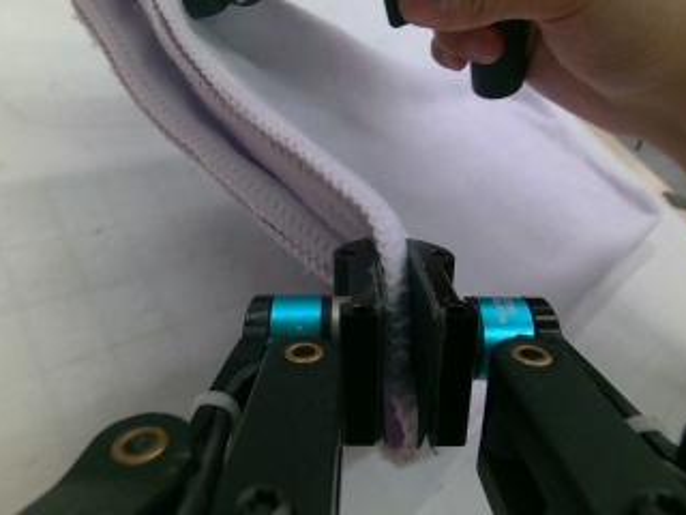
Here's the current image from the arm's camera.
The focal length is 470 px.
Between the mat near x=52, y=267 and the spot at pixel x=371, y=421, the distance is 13 cm.
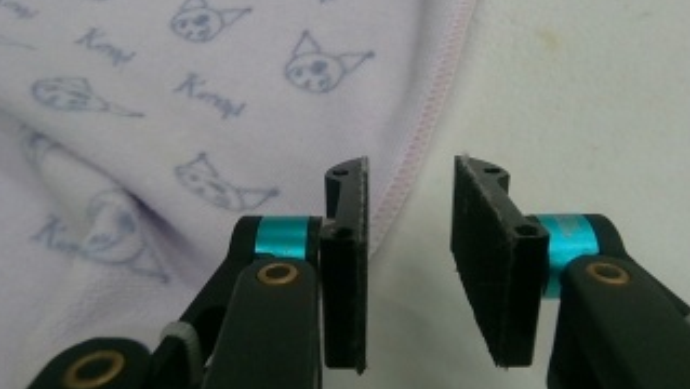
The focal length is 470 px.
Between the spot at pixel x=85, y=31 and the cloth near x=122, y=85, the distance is 4 cm.
